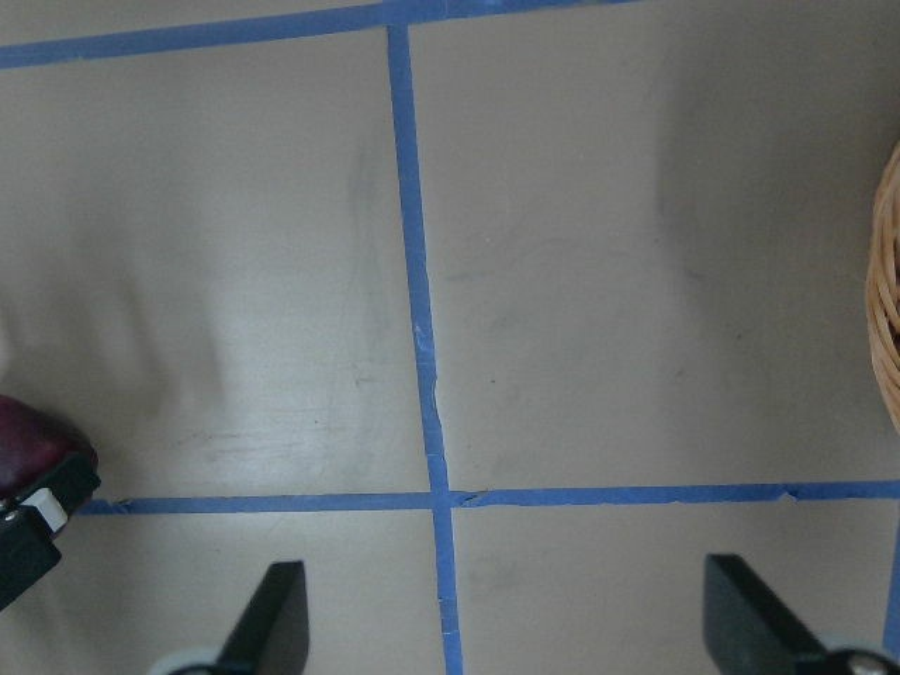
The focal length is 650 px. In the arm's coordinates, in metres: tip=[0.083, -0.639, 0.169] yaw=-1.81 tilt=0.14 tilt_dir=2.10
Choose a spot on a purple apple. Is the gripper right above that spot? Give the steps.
Purple apple: pixel (35, 439)
Spot straight below the gripper: (510, 382)
Gap right in the image ≈ -0.249 m
Gap up in the image ≈ -0.027 m
Image right, in the arm's axes = (cos(yaw), sin(yaw)) = (cos(-1.81), sin(-1.81)) = (-0.237, -0.972)
Image up, in the arm's axes = (-sin(yaw), cos(yaw)) = (0.972, -0.237)
Move = gap right · image right + gap up · image up = -0.249 · (-0.237, -0.972) + (-0.027) · (0.972, -0.237) = (0.033, 0.248) m
Target = tip + move = (0.083, -0.639) + (0.033, 0.248) = (0.116, -0.391) m
Distance to move = √(0.033² + 0.248²) = 0.250 m
Lined up (within 0.02 m)? 0.250 ≥ 0.02, so no
